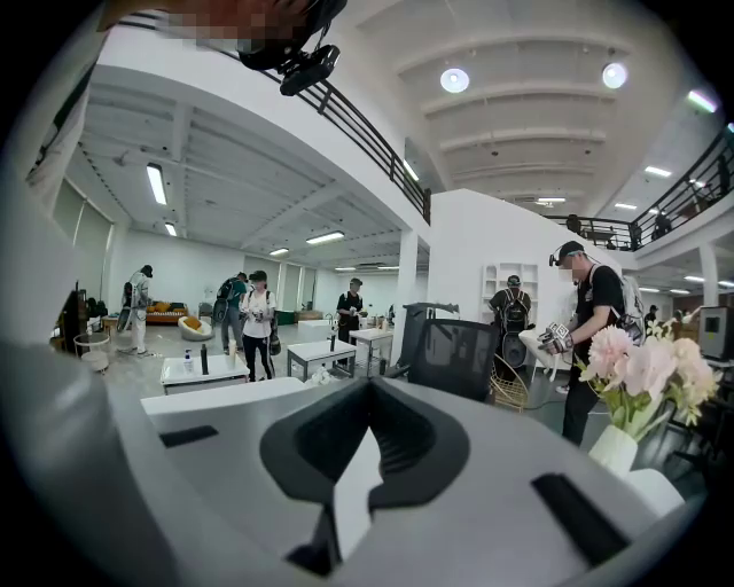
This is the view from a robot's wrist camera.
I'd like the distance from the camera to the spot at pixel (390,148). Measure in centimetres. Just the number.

257

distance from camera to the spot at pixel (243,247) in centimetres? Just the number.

502

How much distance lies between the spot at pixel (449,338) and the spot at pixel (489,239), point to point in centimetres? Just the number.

304

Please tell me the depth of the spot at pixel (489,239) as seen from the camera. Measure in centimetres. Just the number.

298

